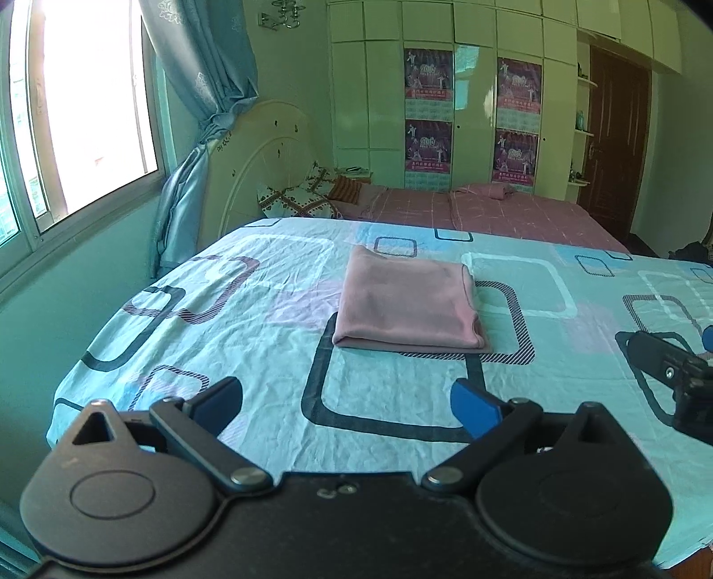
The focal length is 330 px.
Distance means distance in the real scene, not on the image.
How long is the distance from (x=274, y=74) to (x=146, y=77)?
903mm

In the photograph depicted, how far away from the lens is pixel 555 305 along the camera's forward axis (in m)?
0.621

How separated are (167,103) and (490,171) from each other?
2513 mm

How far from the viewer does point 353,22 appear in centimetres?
208.8

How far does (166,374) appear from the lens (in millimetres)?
440

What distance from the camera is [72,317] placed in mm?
667

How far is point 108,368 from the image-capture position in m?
0.429

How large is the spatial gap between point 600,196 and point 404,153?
2.268 m

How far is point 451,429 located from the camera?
0.392 metres

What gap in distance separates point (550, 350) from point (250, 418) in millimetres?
481

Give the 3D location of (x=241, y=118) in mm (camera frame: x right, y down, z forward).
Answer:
(-484, -732, 1221)

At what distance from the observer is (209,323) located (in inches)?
21.81

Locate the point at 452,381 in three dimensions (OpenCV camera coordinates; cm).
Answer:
(13.6, 12.8, 44.1)

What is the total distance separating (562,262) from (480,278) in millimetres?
302

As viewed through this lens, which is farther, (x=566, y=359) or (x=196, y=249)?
(x=196, y=249)

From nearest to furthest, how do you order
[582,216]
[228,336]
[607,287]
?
1. [228,336]
2. [607,287]
3. [582,216]

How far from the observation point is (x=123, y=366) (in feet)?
1.442

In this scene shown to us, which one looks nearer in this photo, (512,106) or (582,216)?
(582,216)

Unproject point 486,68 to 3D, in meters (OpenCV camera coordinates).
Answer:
(1.067, -1.815, 2.117)

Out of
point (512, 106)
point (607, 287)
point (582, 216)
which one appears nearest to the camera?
point (607, 287)

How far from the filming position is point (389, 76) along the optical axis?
2.325 meters

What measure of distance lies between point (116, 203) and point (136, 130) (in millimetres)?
317
